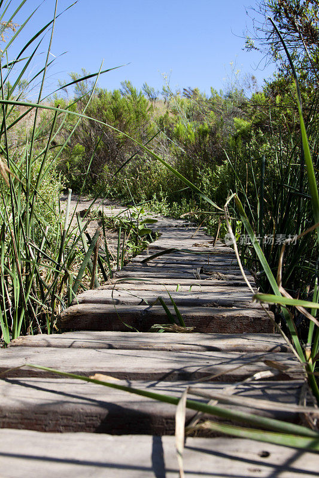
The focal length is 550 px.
[request] From where this photo was taken, how far away is the weathered wooden plank at pixel (x=155, y=342) in cm?
[reply] The range from the camera to the weathered wooden plank at pixel (x=155, y=342) is 189 cm.
[request] Tell me how long the weathered wooden plank at pixel (x=155, y=342) is, end to end. Measure in cm.
[reply] Judging from the image, the weathered wooden plank at pixel (x=155, y=342) is about 93 cm long.
